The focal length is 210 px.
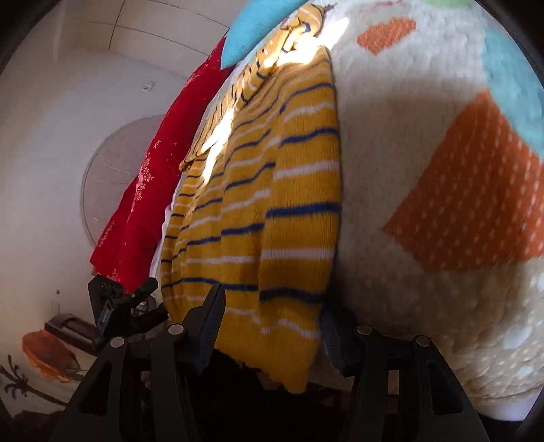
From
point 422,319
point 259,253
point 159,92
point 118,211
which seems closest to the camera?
point 422,319

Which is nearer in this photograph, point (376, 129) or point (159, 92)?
point (376, 129)

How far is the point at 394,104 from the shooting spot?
7.6 centimetres

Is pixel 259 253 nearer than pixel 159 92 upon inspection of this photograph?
Yes

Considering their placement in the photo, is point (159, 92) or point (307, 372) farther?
point (159, 92)

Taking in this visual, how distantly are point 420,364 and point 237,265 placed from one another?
0.396 feet

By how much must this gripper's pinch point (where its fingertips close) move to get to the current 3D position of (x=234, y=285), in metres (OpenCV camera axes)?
(-0.024, -0.001, 0.011)

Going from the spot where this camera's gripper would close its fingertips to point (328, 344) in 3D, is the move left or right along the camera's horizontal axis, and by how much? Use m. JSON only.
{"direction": "right", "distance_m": 0.025}

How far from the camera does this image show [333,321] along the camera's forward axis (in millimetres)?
82

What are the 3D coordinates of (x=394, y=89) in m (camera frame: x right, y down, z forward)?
(0.066, -0.076, 0.075)

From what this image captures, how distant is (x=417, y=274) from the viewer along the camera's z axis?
0.065 m

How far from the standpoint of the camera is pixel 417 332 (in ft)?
0.207

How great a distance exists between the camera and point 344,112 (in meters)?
0.104

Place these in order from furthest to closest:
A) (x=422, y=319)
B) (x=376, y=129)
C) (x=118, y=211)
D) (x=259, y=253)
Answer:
(x=118, y=211), (x=259, y=253), (x=376, y=129), (x=422, y=319)

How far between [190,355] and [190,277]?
157mm

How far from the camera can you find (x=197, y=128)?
2.268ft

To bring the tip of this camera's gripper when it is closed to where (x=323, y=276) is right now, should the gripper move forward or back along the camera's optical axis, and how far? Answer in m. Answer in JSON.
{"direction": "back", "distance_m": 0.036}

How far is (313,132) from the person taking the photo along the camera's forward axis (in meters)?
0.105

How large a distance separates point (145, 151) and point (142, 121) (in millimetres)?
356

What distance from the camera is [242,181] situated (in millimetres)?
157

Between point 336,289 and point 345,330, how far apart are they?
0.025m

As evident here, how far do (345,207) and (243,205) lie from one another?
7.6 centimetres

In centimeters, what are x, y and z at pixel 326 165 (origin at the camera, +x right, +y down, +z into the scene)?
(2.9, -3.4, 9.8)

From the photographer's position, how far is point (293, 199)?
0.343ft

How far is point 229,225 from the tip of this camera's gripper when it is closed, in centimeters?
5.9

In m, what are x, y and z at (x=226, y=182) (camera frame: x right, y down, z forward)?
(-0.037, -0.047, 0.179)

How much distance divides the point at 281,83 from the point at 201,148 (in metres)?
0.258
